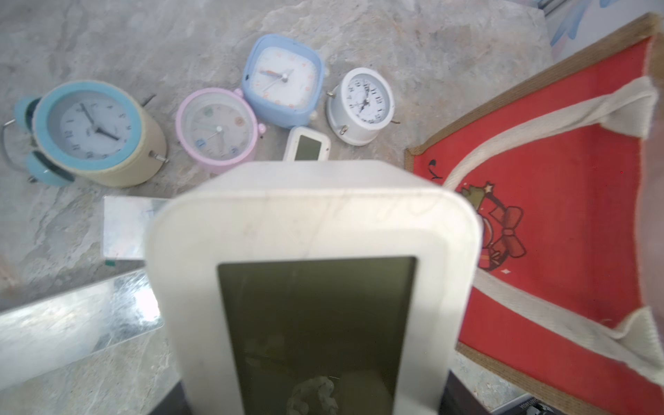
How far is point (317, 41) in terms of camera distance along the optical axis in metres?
0.345

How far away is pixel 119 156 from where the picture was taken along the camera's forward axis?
206mm

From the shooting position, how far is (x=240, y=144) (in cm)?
27.0

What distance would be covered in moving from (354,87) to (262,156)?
0.149m

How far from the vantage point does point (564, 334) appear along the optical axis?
0.158 meters

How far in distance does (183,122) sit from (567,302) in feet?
1.208

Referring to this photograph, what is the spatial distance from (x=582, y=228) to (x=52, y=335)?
45.4cm

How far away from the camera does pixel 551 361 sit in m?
0.181

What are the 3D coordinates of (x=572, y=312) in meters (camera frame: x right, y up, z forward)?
(0.158, -0.065, 0.157)

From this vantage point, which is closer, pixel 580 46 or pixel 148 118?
pixel 148 118

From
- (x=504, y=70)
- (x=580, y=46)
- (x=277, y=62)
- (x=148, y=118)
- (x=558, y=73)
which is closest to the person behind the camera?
(x=558, y=73)

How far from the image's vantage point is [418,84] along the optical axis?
1.311 ft

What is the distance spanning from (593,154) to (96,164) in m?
0.389

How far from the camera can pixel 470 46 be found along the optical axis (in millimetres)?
452

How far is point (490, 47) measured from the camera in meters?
0.470

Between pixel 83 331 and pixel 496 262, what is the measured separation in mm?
405

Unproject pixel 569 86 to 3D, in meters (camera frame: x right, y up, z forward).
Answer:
(0.184, 0.088, 0.187)

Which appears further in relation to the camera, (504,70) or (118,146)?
(504,70)

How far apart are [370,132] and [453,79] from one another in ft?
0.777

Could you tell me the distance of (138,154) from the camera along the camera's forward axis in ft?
0.703

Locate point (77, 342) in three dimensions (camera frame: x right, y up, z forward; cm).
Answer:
(-24.5, -12.1, 21.7)

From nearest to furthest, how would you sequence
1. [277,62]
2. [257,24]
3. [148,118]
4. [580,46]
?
[148,118]
[277,62]
[257,24]
[580,46]

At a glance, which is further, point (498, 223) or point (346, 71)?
point (346, 71)
